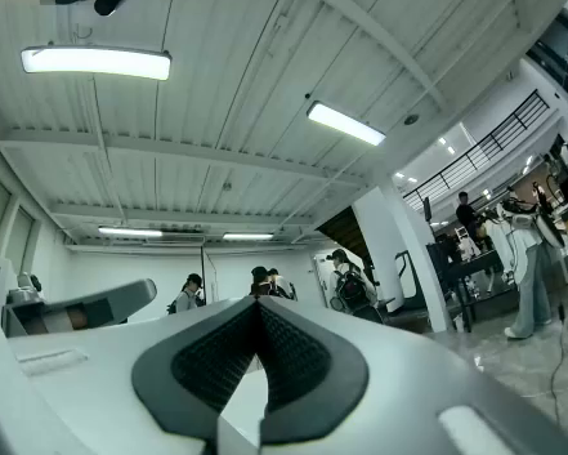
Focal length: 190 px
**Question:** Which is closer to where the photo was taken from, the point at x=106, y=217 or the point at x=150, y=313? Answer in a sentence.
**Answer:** Of the point at x=106, y=217 and the point at x=150, y=313, the shallower in depth is the point at x=106, y=217.

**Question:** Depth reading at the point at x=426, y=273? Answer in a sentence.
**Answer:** The camera is separated from the point at x=426, y=273 by 2.61 m.

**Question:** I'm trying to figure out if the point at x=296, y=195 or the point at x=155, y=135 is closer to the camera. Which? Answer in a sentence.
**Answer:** In the depth comparison of the point at x=296, y=195 and the point at x=155, y=135, the closer one is the point at x=155, y=135.

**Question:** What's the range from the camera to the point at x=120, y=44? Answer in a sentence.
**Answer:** The range from the camera to the point at x=120, y=44 is 0.75 m.

